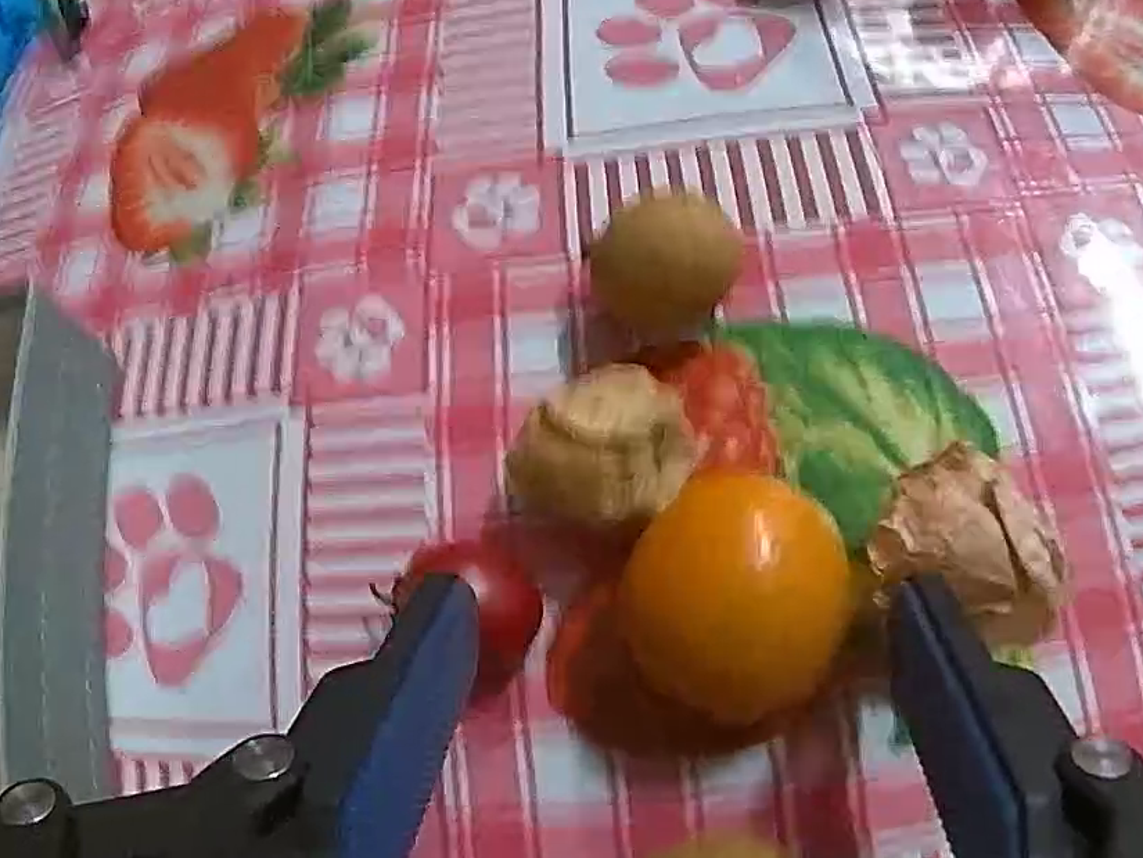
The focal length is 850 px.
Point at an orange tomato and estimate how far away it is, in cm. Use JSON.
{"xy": [737, 610], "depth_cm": 11.3}
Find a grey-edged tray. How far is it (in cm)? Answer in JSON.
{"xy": [51, 485], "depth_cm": 13.4}
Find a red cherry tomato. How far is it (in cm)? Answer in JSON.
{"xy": [495, 603], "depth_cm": 12.6}
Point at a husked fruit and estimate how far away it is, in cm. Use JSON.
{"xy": [601, 447], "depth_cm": 13.0}
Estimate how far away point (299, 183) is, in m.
0.185
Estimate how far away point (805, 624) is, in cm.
11.4
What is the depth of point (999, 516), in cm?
12.2
